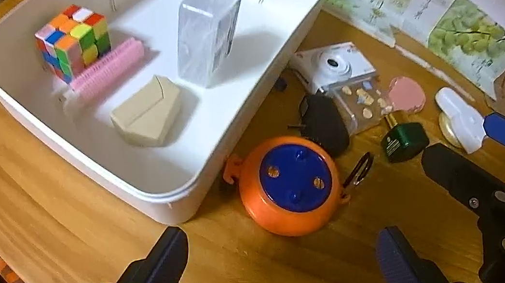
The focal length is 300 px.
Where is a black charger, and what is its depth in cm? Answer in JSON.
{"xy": [324, 122], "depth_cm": 25.8}
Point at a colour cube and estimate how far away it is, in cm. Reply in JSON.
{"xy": [74, 40], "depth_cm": 19.8}
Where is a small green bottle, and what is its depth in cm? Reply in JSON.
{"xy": [404, 141], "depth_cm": 25.7}
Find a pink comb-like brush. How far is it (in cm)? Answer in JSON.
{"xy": [110, 69], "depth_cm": 23.3}
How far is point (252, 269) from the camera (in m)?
0.207
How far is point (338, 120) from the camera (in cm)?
26.3
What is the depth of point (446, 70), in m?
0.405
